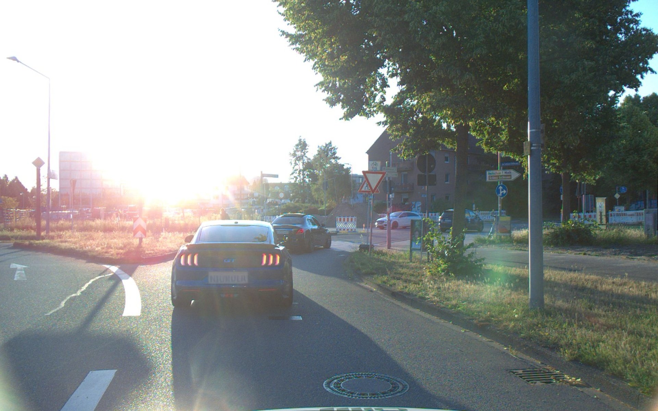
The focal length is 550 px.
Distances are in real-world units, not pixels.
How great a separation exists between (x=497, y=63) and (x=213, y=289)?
6.61m

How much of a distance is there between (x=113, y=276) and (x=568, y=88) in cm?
1071

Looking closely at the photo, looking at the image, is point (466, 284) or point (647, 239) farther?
point (647, 239)

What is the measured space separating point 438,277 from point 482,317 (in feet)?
15.8

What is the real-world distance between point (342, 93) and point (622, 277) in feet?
24.6

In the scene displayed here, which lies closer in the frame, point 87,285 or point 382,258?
point 87,285

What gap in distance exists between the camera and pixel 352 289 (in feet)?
36.8

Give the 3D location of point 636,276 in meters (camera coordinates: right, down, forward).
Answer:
(6.50, 1.52, 11.91)

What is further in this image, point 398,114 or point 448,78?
point 398,114

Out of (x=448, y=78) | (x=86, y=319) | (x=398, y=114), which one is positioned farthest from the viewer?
(x=398, y=114)

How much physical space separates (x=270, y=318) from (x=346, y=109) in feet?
26.2

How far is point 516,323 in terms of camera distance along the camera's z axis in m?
6.92

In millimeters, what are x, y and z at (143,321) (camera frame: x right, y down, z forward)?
(-2733, 1622, 7912)

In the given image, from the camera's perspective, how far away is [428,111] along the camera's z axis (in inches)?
386

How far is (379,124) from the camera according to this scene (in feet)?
55.3

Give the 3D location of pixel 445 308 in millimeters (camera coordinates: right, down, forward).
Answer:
(1666, 1512, 8285)

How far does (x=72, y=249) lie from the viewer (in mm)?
21286

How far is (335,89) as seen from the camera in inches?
559

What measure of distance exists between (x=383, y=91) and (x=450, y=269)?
529cm

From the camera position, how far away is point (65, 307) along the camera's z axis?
29.7 ft

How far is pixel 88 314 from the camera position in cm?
829

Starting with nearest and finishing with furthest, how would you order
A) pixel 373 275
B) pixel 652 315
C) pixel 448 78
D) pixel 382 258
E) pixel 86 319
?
pixel 652 315, pixel 86 319, pixel 448 78, pixel 373 275, pixel 382 258

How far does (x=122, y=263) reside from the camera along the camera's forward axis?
663 inches
